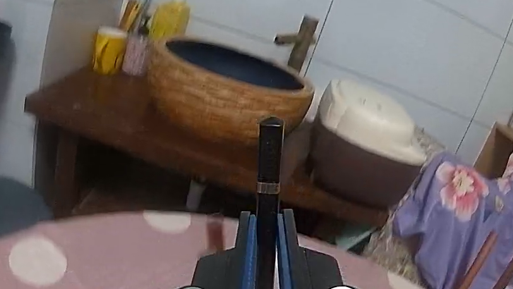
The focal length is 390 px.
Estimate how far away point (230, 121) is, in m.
0.74
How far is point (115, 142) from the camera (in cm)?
71.5
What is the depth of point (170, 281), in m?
0.41
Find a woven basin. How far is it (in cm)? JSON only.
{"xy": [218, 91], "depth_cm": 71.7}
